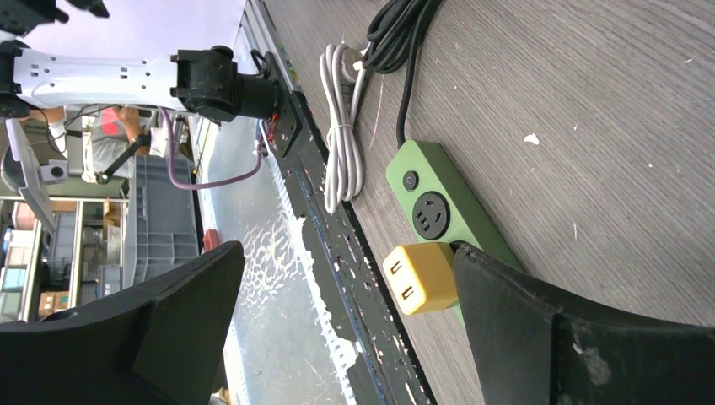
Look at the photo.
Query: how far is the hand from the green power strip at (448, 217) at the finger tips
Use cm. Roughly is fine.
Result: Close to 13 cm.
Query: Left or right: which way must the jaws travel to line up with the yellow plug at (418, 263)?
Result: Right!
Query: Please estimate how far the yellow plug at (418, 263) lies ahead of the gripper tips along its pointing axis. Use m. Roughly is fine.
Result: Roughly 0.04 m ahead of the tips.
